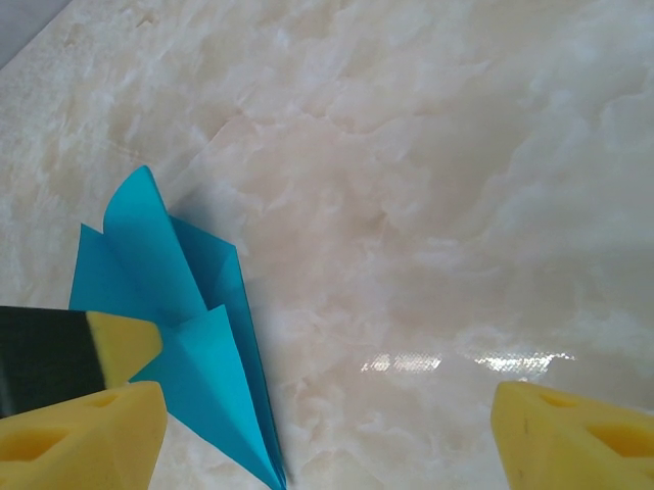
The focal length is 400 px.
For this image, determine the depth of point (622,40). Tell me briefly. Around 5.8 inches.
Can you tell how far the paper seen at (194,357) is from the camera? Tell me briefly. Maybe 8.1 inches.
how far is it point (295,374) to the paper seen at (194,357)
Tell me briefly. roughly 2.1 inches
